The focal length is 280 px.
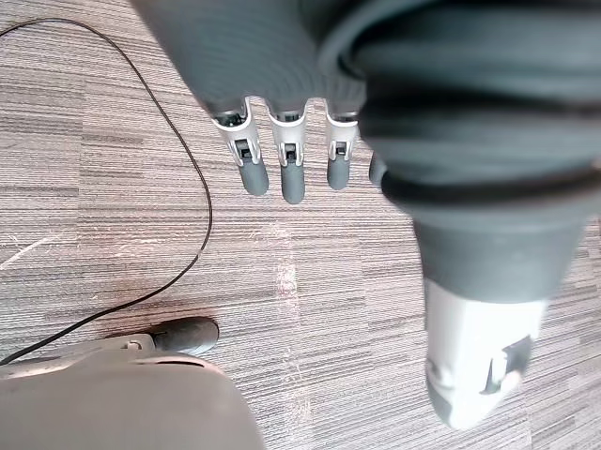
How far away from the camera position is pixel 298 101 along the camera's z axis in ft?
0.281

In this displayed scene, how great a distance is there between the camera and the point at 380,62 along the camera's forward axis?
5.0 centimetres

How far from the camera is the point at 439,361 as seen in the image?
7.3 cm

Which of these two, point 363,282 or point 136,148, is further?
point 363,282

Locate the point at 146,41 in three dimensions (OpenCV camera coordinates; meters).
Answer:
(-0.327, -0.385, 0.570)

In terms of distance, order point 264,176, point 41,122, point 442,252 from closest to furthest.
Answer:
point 442,252 < point 264,176 < point 41,122

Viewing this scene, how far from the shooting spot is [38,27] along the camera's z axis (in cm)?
50.4

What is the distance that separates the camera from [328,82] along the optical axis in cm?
7.2

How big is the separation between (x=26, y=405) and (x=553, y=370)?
1223 mm

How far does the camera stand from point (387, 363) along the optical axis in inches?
25.90

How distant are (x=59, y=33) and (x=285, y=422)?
85.6 centimetres

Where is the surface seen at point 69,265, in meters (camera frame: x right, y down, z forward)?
(-0.402, 0.056, 0.474)

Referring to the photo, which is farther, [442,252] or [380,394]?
[380,394]

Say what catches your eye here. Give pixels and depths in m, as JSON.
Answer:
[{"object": "dark grey ribbed cover", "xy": [470, 141], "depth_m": 0.047}]

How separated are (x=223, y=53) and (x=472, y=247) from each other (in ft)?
0.228

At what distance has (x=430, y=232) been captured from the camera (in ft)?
0.203

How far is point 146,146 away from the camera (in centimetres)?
53.8

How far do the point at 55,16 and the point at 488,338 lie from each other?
80.7 cm
